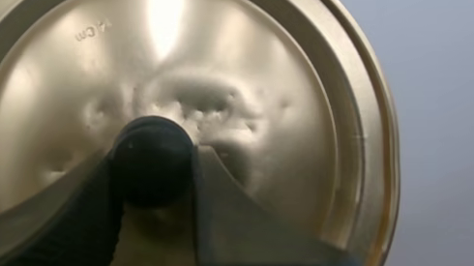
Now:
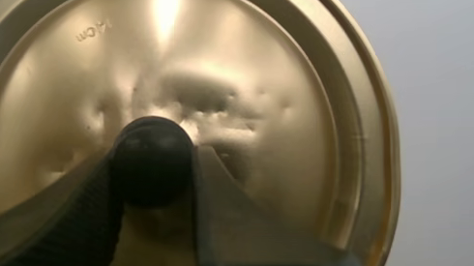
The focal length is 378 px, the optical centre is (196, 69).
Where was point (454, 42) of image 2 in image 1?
out of view
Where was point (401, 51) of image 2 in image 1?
out of view
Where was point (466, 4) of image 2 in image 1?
out of view
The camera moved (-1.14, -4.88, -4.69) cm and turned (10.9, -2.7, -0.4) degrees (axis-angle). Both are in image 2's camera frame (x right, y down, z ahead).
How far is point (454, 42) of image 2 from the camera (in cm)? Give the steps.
In image 1: out of view, so can't triangulate
Estimated depth ≈ 39.5 cm
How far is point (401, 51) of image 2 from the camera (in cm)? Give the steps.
In image 1: out of view, so can't triangulate
Estimated depth ≈ 39.2 cm
